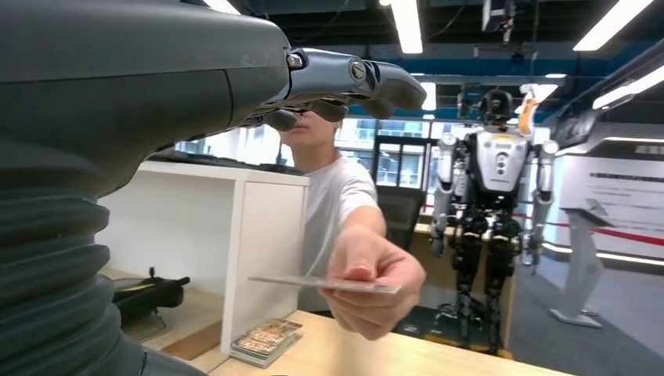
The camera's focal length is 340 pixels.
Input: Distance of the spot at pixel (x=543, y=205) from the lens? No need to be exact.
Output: 86 in.
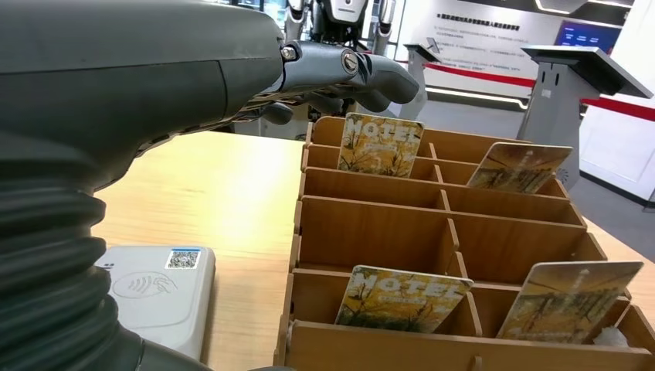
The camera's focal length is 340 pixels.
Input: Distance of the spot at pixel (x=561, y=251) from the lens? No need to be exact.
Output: 10 in.
